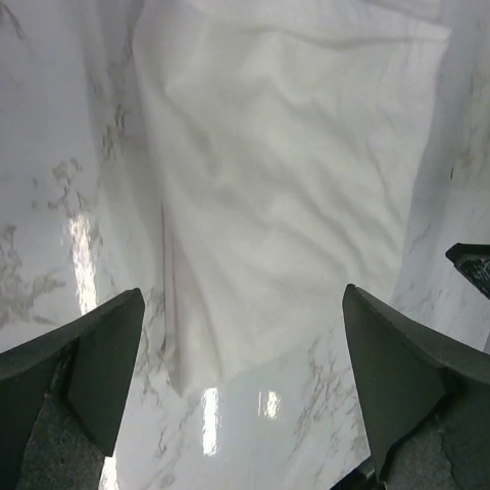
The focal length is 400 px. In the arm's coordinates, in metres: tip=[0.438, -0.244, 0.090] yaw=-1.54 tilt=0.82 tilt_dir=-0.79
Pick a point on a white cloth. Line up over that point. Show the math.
White cloth: pixel (288, 109)
Going straight down, the gripper lands at: (149, 241)
Offset right in the image ≈ 0.092 m
Offset up in the image ≈ 0.063 m
Image right, in the arm's axes = (cos(yaw), sin(yaw)) = (cos(-1.54), sin(-1.54)) = (0.031, -1.000)
Image up, in the arm's axes = (-sin(yaw), cos(yaw)) = (1.000, 0.031)
Move = offset right * image right + offset up * image up = 0.092 * (0.031, -1.000) + 0.063 * (1.000, 0.031) = (0.066, -0.090) m
New position = tip + move = (0.438, -0.244) + (0.066, -0.090) = (0.504, -0.334) m
Distance to move = sqrt(0.066^2 + (-0.090)^2) = 0.112 m
Lined up before the move (within 0.02 m)? 0.112 >= 0.02, so no
